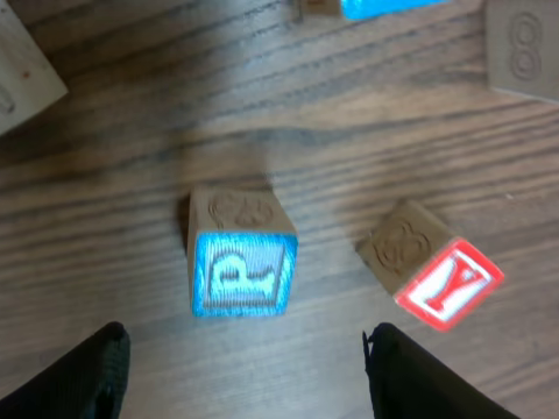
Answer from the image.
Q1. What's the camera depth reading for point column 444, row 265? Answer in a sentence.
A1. Looking through the camera, point column 444, row 265 is about 129 mm away.

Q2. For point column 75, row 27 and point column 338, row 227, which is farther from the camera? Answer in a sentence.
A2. As for point column 75, row 27 and point column 338, row 227, the farther away is point column 338, row 227.

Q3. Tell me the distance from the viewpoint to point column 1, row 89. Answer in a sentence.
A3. The z-distance from the camera to point column 1, row 89 is 75 mm.

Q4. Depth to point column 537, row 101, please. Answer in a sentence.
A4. The z-distance from the camera to point column 537, row 101 is 145 mm.

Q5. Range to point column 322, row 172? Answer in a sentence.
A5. From the viewpoint of this photo, point column 322, row 172 is 137 mm away.

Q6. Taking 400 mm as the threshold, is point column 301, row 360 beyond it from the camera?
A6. No.

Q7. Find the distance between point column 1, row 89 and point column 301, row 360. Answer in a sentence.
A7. Between point column 1, row 89 and point column 301, row 360, the distance is 156 mm.

